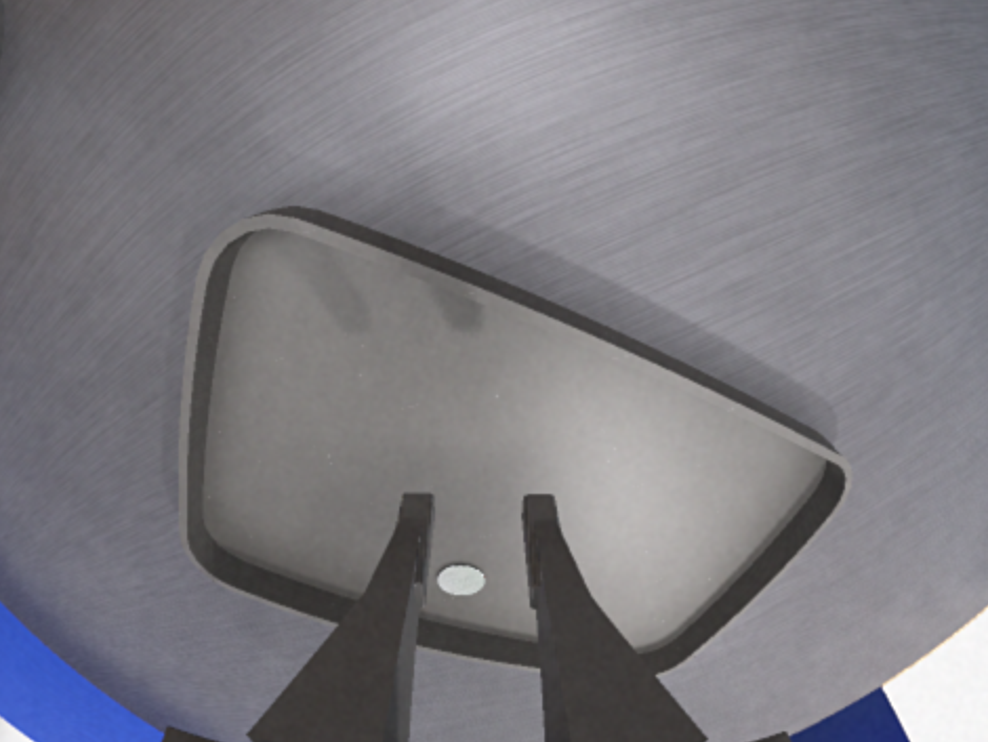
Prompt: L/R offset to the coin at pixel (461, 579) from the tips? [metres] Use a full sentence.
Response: The TCP must translate sideways to align with the coin at pixel (461, 579), by 0.010 m to the left.

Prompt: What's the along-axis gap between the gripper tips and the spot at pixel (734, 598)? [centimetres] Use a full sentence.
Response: The axial distance from the jaws to the spot at pixel (734, 598) is 4.2 cm.

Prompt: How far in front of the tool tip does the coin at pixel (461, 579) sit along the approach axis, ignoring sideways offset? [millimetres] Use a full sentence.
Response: Ignoring sideways offset, the coin at pixel (461, 579) is ahead of the fingertips along the tool axis by 45 mm.

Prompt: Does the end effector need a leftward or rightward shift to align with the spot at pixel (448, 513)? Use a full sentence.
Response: Relative to the end effector, the spot at pixel (448, 513) falls on the left.

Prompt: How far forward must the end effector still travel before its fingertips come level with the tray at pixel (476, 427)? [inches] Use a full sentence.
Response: For the fingertips to be even with the tray at pixel (476, 427), the arm must advance 1.8 in.

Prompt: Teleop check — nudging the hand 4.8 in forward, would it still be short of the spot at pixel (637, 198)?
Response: No.

